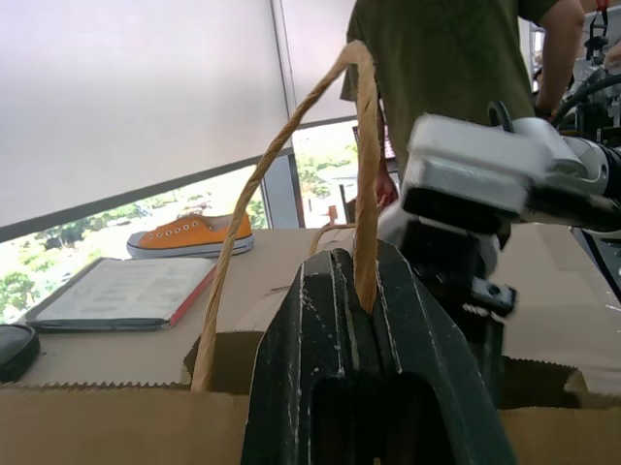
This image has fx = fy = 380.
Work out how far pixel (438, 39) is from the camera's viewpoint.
89.5 centimeters
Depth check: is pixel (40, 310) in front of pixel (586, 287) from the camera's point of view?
No
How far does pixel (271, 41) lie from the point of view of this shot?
143.5 centimeters
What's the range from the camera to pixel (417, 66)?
91.3 centimeters
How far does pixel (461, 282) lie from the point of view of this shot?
16.1 centimeters
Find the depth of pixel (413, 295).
6.6 centimeters
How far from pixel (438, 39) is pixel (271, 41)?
75.1 centimeters
